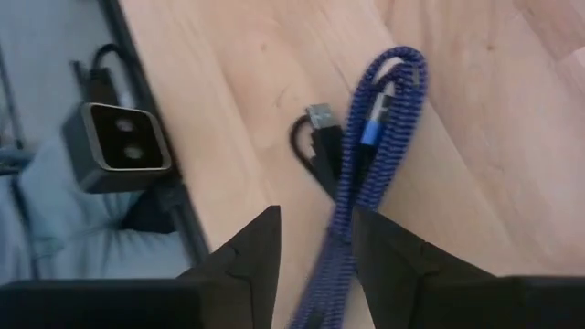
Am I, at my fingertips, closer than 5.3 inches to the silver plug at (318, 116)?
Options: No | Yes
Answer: Yes
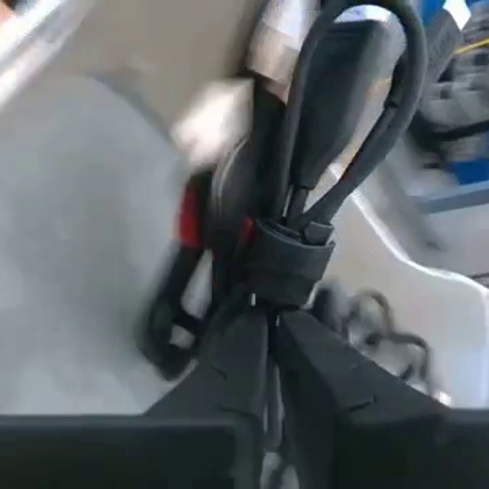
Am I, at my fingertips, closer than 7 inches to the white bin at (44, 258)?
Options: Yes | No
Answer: Yes
